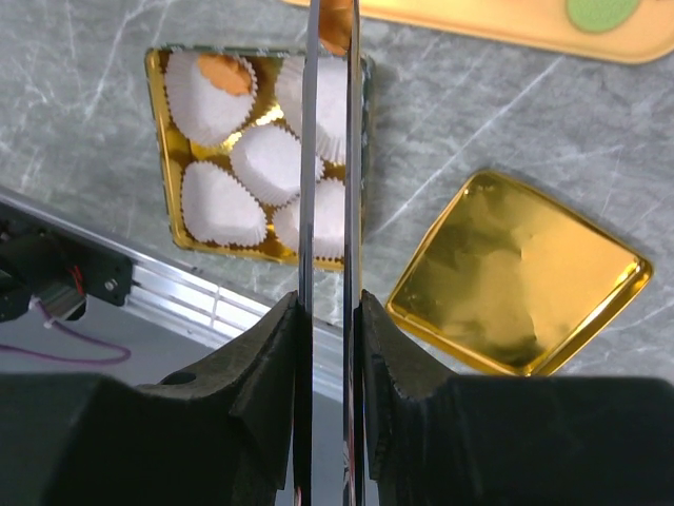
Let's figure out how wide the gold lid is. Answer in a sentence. The width of the gold lid is 180 millimetres.
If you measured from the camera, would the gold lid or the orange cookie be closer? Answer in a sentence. Between the gold lid and the orange cookie, the one more in the foreground is the orange cookie.
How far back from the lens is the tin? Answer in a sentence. The camera is separated from the tin by 336 millimetres.
